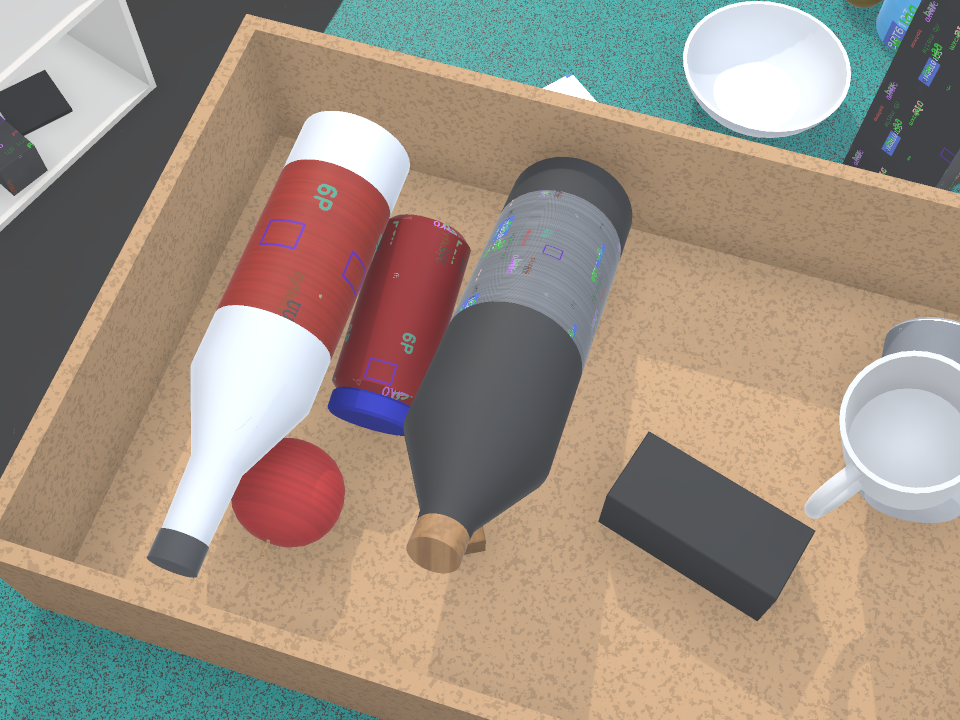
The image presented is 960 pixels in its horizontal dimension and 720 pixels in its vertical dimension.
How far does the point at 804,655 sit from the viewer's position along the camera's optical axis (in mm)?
728

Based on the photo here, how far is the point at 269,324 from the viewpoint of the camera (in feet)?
2.235

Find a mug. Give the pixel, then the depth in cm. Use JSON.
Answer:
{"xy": [898, 435], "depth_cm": 71.7}

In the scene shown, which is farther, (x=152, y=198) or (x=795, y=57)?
(x=795, y=57)

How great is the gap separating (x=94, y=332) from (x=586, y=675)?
1.194 ft

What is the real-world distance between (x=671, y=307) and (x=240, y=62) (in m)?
0.345

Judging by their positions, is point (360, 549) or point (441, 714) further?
point (360, 549)

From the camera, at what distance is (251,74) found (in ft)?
2.667

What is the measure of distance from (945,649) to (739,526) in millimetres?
157

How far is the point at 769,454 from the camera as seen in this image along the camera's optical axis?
78.8cm

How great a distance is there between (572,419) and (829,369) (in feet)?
0.609

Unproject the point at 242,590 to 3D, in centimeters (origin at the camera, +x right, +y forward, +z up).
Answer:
(-15.1, 74.2, -14.7)

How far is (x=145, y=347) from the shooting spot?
2.513 ft

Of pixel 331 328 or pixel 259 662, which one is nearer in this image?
pixel 259 662

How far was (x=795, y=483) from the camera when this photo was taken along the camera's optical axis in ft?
2.555

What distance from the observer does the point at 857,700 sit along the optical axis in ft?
2.349

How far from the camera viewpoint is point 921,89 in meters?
0.783

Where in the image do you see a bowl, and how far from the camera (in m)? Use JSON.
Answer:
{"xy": [766, 68], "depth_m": 0.936}

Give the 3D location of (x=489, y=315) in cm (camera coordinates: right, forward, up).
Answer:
(0.6, 68.2, 2.6)
